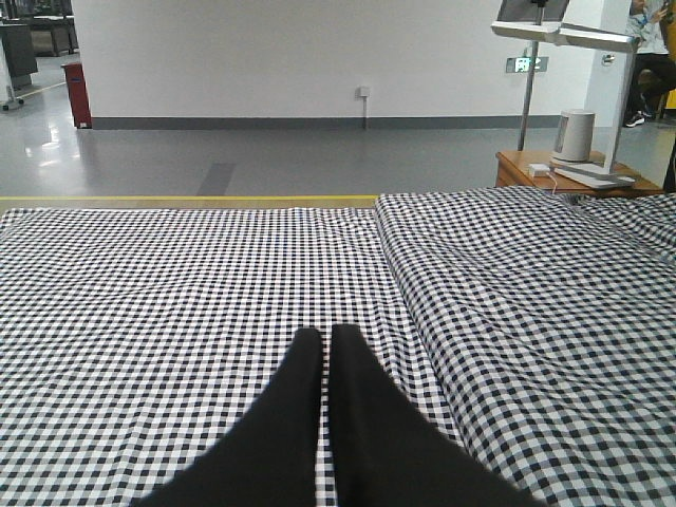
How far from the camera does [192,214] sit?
1457 mm

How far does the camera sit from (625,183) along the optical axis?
1.63 metres

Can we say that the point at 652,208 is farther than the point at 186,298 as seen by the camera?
Yes

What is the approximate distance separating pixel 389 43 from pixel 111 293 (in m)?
3.69

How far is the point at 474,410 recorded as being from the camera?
2.207ft

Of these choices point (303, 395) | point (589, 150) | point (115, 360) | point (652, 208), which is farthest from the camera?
point (589, 150)

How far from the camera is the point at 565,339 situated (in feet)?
2.52

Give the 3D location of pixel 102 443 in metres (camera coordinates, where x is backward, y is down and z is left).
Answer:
(-0.688, 0.273, 0.289)

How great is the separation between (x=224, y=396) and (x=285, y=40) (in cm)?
386.8

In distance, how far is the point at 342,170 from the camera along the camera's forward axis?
3445 millimetres

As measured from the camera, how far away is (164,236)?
1310mm

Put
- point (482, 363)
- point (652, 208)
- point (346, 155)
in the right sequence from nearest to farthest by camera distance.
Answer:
point (482, 363) → point (652, 208) → point (346, 155)

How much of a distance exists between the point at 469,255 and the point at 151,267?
0.68 m

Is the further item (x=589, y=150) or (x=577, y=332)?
(x=589, y=150)

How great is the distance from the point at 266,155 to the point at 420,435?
12.277 feet

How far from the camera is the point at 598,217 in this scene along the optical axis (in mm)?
1294

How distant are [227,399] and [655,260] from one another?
0.80 metres

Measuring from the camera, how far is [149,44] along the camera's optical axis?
13.767 feet

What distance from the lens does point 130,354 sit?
0.86 meters

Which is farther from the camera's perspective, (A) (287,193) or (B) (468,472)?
(A) (287,193)

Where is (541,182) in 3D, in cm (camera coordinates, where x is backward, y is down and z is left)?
(-167.7, -16.1, -68.8)

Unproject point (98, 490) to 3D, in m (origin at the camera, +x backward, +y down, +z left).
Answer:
(-0.621, 0.303, 0.266)

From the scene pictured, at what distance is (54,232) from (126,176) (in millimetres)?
2144
